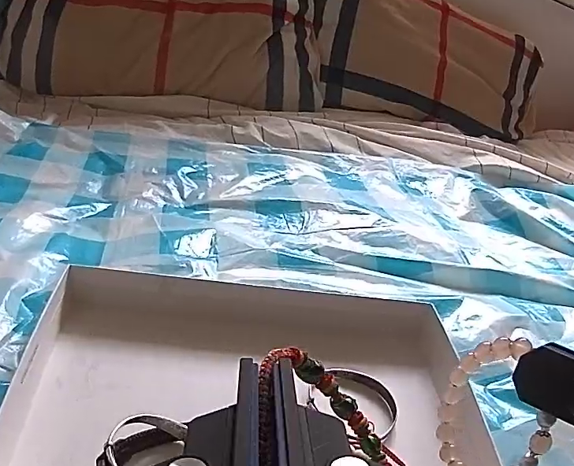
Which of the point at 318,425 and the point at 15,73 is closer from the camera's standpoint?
the point at 318,425

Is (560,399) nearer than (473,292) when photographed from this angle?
Yes

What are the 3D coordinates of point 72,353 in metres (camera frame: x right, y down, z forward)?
(-0.148, 0.083, 0.307)

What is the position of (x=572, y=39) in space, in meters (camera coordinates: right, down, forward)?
(0.814, -0.550, 1.126)

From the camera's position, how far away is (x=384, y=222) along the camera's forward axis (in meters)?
0.588

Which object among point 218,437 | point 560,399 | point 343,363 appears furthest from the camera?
point 343,363

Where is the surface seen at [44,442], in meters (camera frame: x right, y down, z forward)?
(-0.141, 0.123, 0.240)

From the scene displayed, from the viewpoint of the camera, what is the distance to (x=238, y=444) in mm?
85

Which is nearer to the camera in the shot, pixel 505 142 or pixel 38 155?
pixel 38 155

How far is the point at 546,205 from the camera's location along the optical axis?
727 millimetres

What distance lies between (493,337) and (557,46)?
3.626ft

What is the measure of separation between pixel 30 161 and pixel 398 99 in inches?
27.73

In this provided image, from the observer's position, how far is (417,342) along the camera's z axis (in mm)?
378

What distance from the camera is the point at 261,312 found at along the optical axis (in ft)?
1.198

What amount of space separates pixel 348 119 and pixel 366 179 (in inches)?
9.11

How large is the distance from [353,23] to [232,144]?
0.411m

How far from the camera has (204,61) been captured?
825 mm

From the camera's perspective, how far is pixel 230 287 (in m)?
0.358

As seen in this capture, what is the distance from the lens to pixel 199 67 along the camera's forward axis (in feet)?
2.708

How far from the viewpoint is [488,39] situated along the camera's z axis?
3.254 ft

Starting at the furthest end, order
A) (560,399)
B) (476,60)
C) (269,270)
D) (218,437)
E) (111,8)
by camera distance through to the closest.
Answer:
(476,60) → (111,8) → (269,270) → (560,399) → (218,437)

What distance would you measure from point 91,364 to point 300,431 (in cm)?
25.6

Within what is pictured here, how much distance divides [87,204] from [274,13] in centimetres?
53.6
